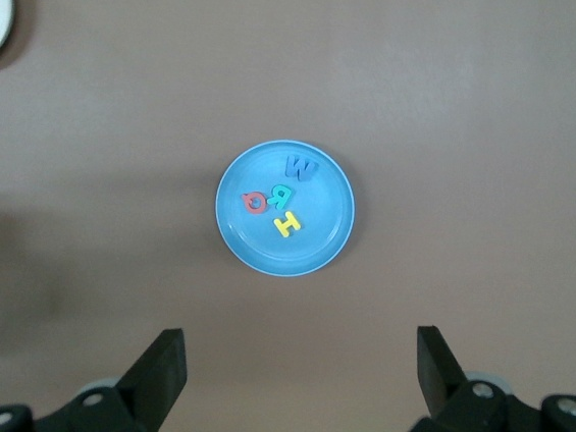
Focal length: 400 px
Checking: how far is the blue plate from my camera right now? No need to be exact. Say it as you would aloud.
fifty-eight centimetres
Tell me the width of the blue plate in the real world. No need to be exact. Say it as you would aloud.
twenty centimetres
